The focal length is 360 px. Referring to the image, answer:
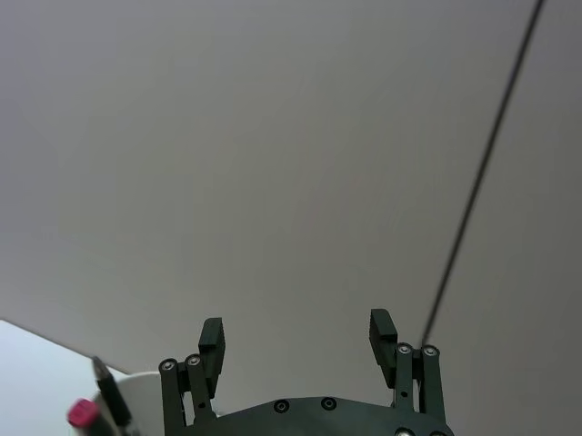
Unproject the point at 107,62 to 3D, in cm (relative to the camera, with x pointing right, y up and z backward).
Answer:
(-16.7, 14.4, -32.6)

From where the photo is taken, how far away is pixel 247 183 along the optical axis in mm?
317

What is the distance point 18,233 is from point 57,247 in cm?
6.4

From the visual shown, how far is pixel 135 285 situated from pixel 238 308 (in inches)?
4.72

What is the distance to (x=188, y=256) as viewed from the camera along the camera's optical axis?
0.351m

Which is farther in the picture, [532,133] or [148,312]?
[148,312]

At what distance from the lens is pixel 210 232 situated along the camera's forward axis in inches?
13.34

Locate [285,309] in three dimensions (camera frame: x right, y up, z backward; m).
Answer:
(-0.003, -0.085, -0.335)

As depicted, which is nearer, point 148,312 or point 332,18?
point 332,18

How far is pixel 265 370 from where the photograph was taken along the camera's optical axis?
35.6 cm

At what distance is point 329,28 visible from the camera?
0.268 m

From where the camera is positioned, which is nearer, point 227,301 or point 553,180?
point 553,180

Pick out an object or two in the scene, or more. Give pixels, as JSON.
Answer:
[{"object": "red-capped pen", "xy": [81, 414]}]

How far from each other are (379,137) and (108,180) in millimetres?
265

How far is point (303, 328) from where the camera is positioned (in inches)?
13.19

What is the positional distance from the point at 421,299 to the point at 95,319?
0.359 meters

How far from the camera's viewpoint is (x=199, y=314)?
36.2cm

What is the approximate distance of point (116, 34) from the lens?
317 mm
